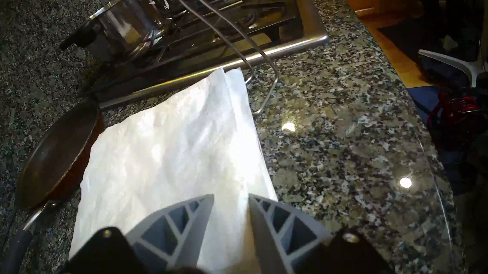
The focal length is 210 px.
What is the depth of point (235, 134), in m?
0.151
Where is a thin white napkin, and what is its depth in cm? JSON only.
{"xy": [193, 145], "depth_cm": 16.3}
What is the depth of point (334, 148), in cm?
16.9
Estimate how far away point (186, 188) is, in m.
0.144
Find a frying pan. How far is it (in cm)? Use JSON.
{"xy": [55, 166], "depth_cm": 32.6}
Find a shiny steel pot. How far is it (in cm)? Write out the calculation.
Position in the image: (134, 21)
Edge pixels: (101, 8), (138, 55)
Span in pixels = √((138 − 101)² + (55 − 8)²) = 60 px
Real span ≈ 10.4 cm
Depth = focal length × real span ÷ span in pixels = 210 × 10.4 ÷ 60 = 36.4 cm
